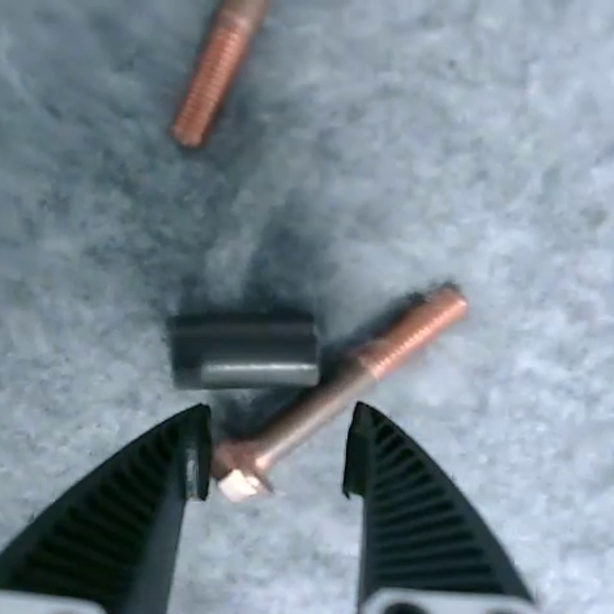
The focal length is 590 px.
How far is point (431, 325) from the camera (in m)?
0.138
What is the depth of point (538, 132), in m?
0.138
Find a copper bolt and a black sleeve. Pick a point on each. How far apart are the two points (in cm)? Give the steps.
Copper bolt: at (348, 383), depth ≈ 13.9 cm
Black sleeve: at (244, 352), depth ≈ 13.1 cm
Difference in the image plane ≈ 2.6 cm
Depth difference = 13.9 − 13.1 = 0.8 cm
Distance = √(difference in the image plane² + depth difference²) = √(2.6² + 0.8²) = 2.7 cm
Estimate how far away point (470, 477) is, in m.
0.149
